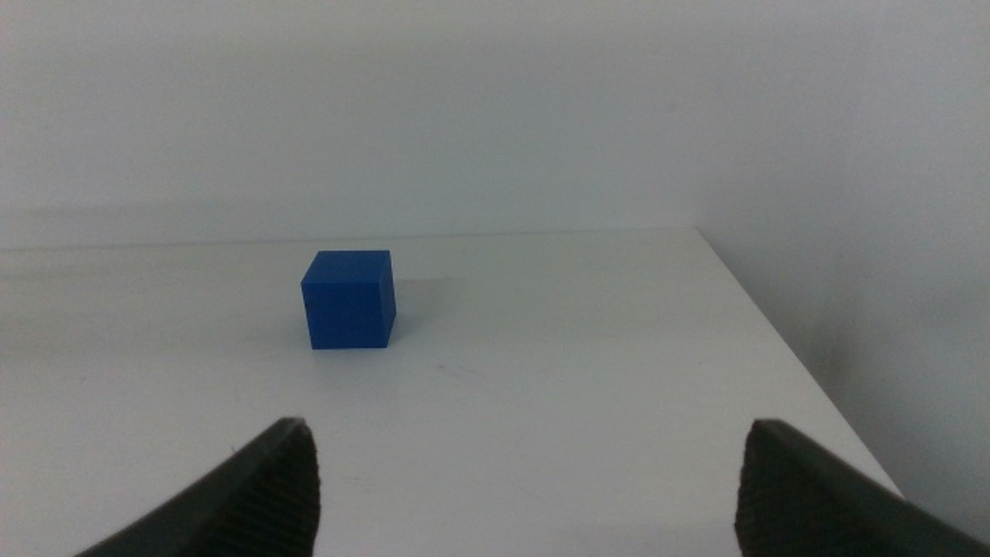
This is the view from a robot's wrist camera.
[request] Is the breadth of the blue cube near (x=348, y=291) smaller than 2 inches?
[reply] no
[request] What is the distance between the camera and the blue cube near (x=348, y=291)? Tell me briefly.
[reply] Measured from the camera, the blue cube near (x=348, y=291) is 17.9 inches away.
